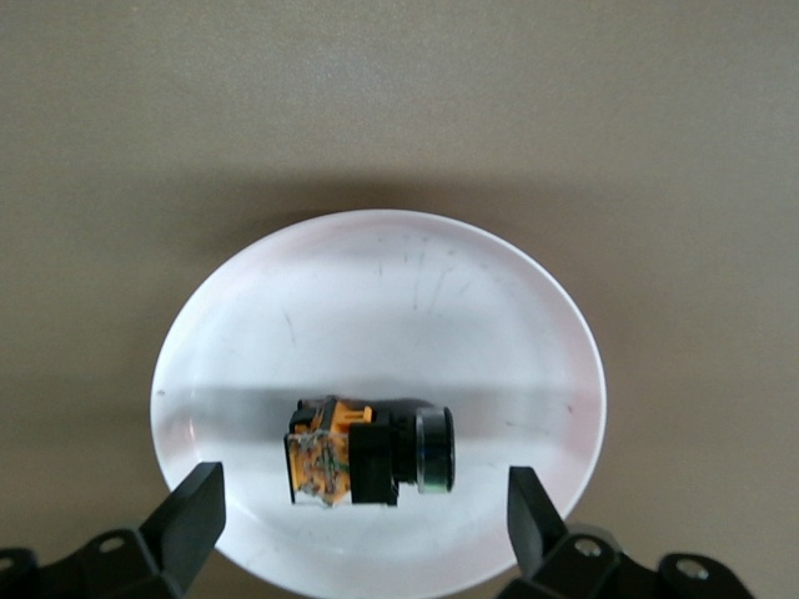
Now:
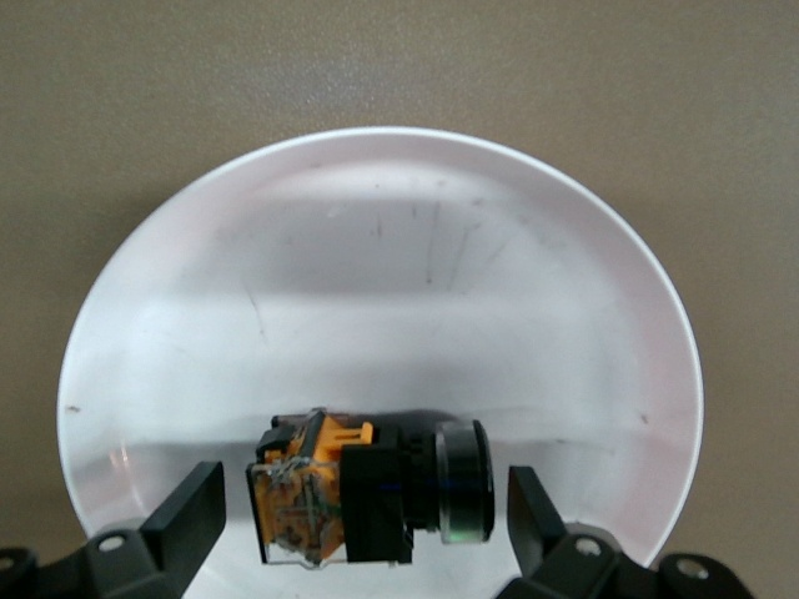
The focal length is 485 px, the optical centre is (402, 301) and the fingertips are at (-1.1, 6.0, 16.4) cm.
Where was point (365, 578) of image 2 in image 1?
[364, 515]
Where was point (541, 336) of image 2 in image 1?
[495, 346]
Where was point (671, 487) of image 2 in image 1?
[585, 457]
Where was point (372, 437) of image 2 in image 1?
[371, 417]
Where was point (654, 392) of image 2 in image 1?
[576, 392]
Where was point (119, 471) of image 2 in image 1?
[187, 436]
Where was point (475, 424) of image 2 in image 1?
[445, 410]
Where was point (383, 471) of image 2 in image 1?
[379, 442]
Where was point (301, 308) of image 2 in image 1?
[322, 323]
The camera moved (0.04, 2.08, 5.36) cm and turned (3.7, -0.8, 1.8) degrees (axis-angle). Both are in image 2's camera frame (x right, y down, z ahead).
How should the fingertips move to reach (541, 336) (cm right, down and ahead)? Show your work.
Match in image 1: (495, 346)
Lens distortion: small
With the camera's turn undone = (495, 346) rotated by (-3.7, 0.8, -1.8) degrees = (505, 375)
Parallax in y = 375 − 336 = 39 px
Pixels from centre = 375 − 301 = 74 px
Depth = (focal length × move down − pixels from centre × move ahead) ÷ parallax = (485 × 2.08 − 74 × 5.36) ÷ 39 = (1008.8 − 396.64) ÷ 39 = 612.16 ÷ 39 = 15.7 cm
Right of the camera = (x − centre x) × depth ÷ focal length = (541 − 402) × 15.7 ÷ 485 = 4.5 cm
Down from the camera = (y − centre y) × depth ÷ focal length = (336 − 301) × 15.7 ÷ 485 = 1.1 cm
Offset = (right, down, depth) − fingertips = (4.5, 1.1, 15.7) − (-1.1, 6.0, 16.4) = (5.6, -4.9, -0.7) cm
Between the fingers? no
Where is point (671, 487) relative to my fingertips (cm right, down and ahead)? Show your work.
Match in image 1: (585, 457)
Lens distortion: small
With the camera's turn undone = (585, 457) rotated by (-3.7, 0.8, -1.8) degrees = (603, 487)
Parallax in x = 603 − 671 = -68 px
Pixels from centre = 603 − 402 = 201 px
Depth = (focal length × move right − pixels from centre × move ahead) ÷ parallax = (485 × 0.04 − 201 × 5.36) ÷ (-68) = (19.4 − 1077.36) ÷ (-68) = -1057.96 ÷ (-68) = 15.6 cm
Right of the camera = (x − centre x) × depth ÷ focal length = (671 − 402) × 15.6 ÷ 485 = 8.7 cm
Down from the camera = (y − centre y) × depth ÷ focal length = (487 − 301) × 15.6 ÷ 485 = 6.0 cm
Offset = (right, down, depth) − fingertips = (8.7, 6.0, 15.6) − (-1.1, 6.0, 16.4) = (9.8, 0.0, -0.8) cm
Between the fingers? no
